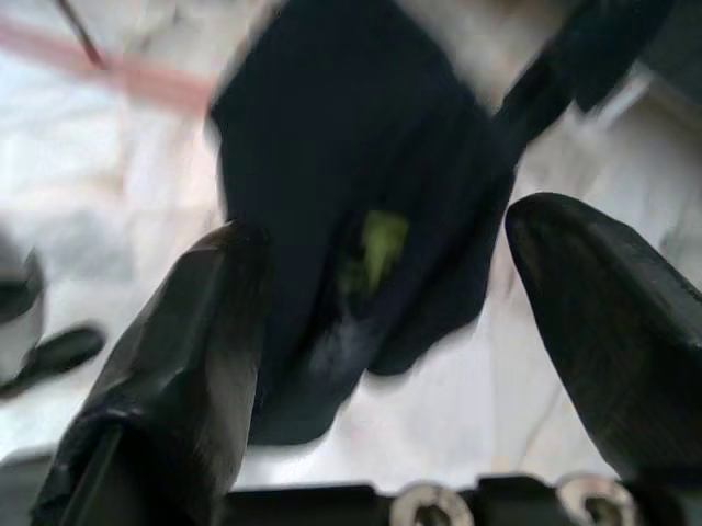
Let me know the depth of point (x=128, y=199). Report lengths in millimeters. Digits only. 832
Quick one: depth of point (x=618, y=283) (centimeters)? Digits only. 6.6
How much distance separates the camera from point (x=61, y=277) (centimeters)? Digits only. 76.8
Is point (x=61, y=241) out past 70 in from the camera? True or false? false
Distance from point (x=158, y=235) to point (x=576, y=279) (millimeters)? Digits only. 843
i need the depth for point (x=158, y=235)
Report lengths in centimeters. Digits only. 81.9
